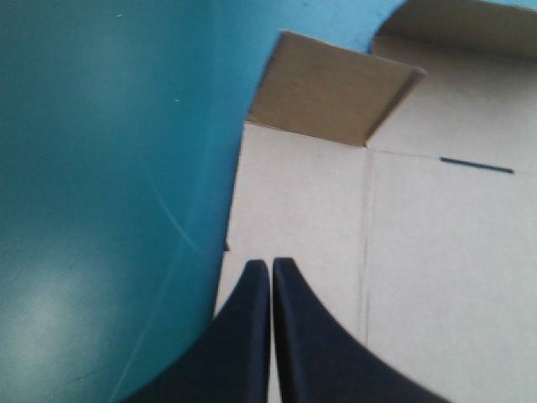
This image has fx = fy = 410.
Does the direction the gripper faces take it within 5 cm of the box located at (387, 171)?
(A) Yes (B) No

B

How far forward along the gripper's axis does the box sit relative to the gripper's fingertips?
(A) 9.7 cm (B) 20.5 cm (C) 4.6 cm (D) 43.5 cm

B

